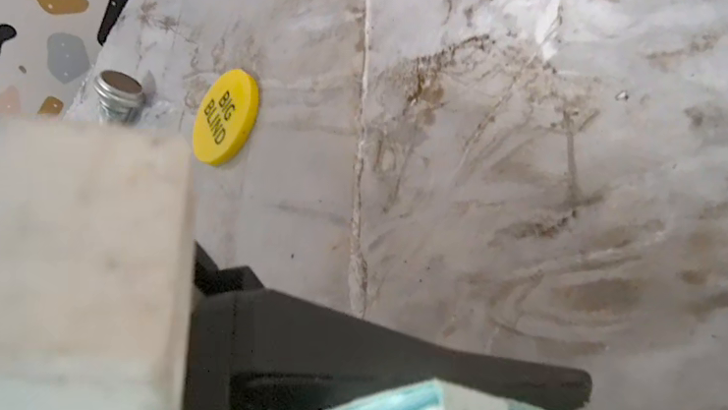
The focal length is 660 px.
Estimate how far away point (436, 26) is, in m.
0.271
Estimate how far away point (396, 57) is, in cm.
28.2
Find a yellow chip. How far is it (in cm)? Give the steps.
Pixel: (227, 111)
Edges: (204, 161), (247, 74)
Size in pixels = sqrt((247 - 204)^2 + (161 - 74)^2) = 97 px
True size: about 4.8 cm
Depth = focal length * true size / size in pixels = 660 * 4.8 / 97 = 32.7 cm
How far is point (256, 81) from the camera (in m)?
0.346
